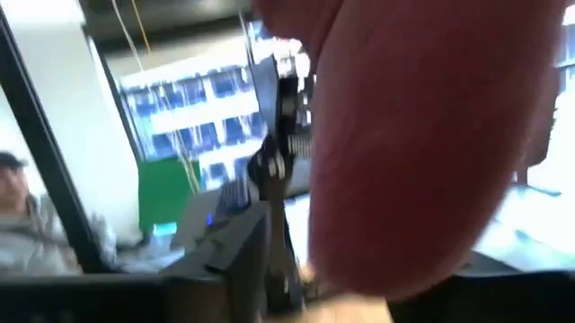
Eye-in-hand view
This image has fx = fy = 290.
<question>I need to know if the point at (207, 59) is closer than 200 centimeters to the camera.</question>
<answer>nope</answer>
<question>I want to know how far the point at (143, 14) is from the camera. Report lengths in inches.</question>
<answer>around 130.9 inches</answer>
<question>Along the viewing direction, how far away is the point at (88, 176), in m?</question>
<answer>around 3.063 meters</answer>
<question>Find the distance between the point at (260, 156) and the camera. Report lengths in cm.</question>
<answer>around 50.8 centimeters</answer>
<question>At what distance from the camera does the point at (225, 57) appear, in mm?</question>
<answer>around 3563 millimeters</answer>
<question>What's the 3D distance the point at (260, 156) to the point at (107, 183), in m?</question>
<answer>around 3.350 meters</answer>
